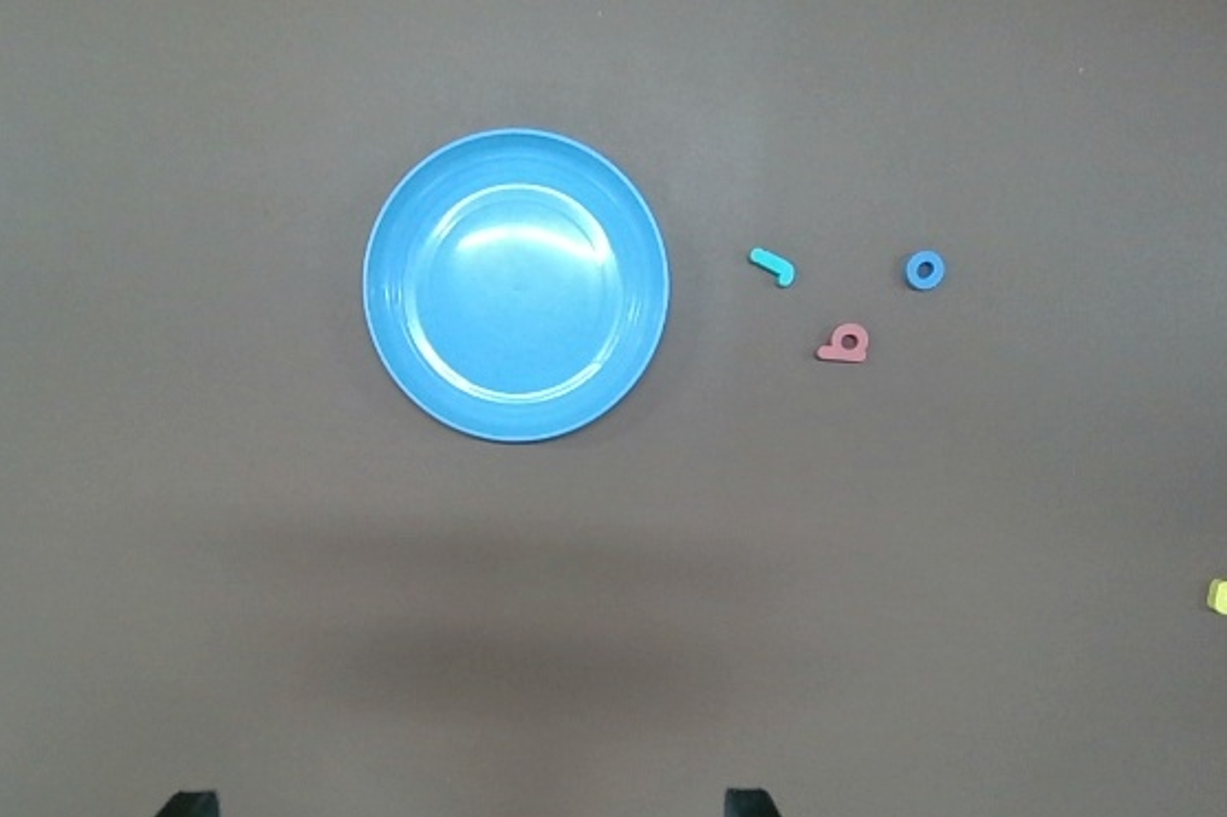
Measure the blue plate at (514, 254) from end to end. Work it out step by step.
Physical size ≈ 19.8 cm
Endpoints: (516, 131), (516, 441)
Apparent size = 441 - 131 = 310 px
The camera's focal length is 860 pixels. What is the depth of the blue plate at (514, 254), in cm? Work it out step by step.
Depth = focal length · physical size / apparent size = 860 · 19.8 / 310 = 54.9 cm
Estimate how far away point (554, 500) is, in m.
0.60
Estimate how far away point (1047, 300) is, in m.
0.57
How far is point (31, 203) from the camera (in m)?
0.57
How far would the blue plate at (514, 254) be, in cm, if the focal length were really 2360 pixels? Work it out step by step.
Depth = focal length · physical size / apparent size = 2360 · 19.8 / 310 = 150.7 cm
